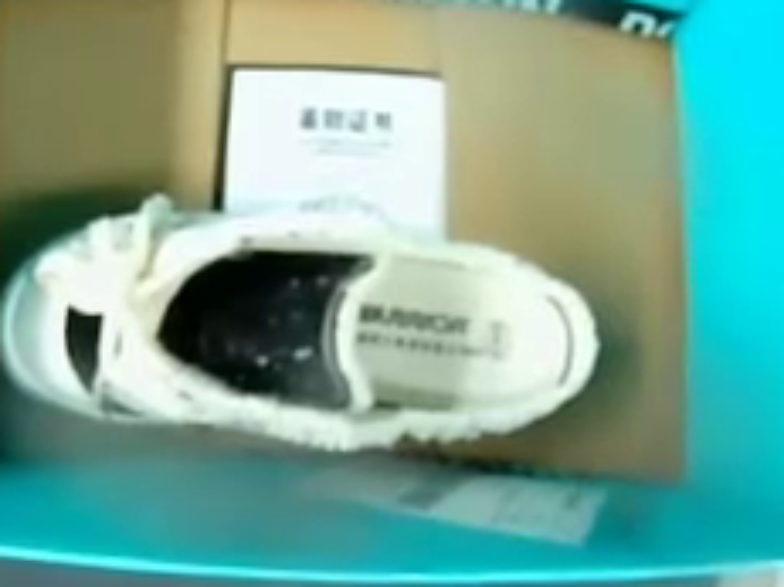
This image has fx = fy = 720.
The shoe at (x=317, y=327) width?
8.7cm
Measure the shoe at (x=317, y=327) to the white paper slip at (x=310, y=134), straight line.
13.8cm
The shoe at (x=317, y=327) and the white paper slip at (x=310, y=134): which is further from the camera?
the white paper slip
